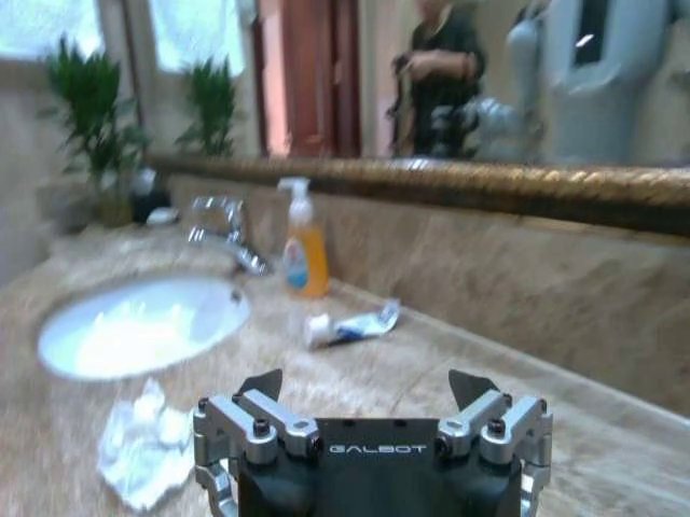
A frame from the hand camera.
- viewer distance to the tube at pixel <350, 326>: 51.0 centimetres
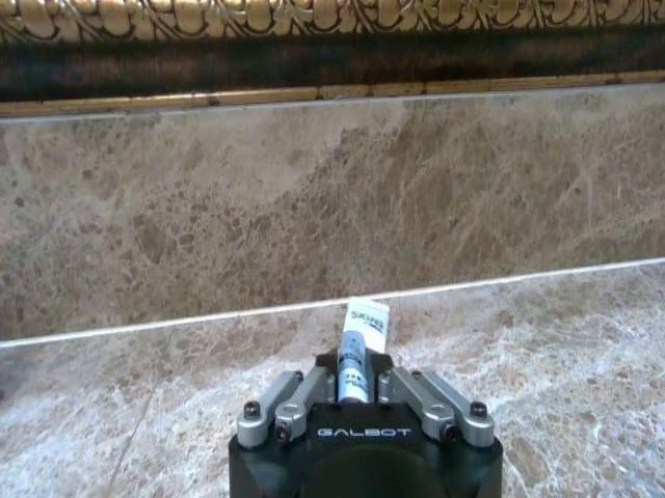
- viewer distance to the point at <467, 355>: 23.9 centimetres
